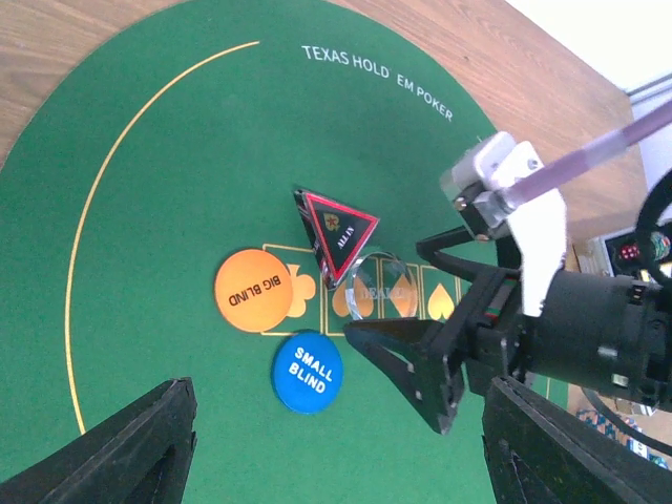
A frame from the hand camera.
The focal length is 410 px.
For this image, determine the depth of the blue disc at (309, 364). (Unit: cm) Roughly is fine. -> 25
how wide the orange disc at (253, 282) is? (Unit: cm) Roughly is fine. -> 5
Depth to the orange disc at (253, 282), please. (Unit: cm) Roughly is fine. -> 24
